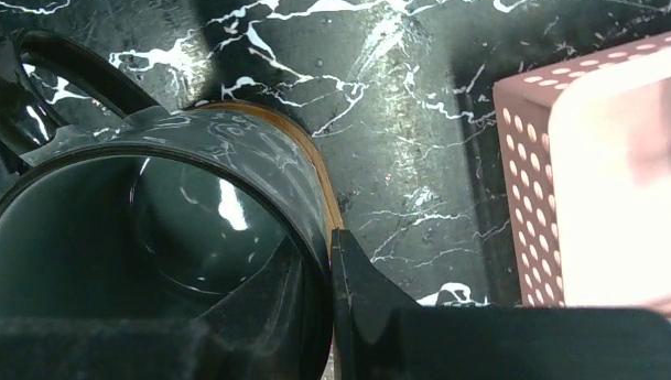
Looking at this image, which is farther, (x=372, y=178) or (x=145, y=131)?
(x=372, y=178)

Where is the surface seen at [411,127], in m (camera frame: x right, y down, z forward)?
(0.043, -0.036, 0.271)

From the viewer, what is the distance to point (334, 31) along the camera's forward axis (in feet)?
0.813

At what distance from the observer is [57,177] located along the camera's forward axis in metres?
0.119

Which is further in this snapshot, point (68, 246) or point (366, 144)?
point (366, 144)

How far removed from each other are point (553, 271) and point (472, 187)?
0.075 meters

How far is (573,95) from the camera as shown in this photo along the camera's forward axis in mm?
183

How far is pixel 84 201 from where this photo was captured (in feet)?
0.473

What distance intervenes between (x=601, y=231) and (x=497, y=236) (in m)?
0.066

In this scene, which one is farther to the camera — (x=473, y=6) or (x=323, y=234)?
(x=473, y=6)

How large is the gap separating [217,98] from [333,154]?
0.234ft

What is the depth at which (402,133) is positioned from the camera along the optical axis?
0.891 ft

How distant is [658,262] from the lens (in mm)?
314

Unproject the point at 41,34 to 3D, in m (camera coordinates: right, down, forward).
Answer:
(-0.080, -0.042, 0.126)

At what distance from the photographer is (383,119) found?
10.55 inches

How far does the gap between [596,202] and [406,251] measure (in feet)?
0.394

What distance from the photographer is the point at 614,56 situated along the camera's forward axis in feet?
0.678

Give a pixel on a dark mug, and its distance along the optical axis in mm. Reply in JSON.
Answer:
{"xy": [132, 224], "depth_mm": 172}
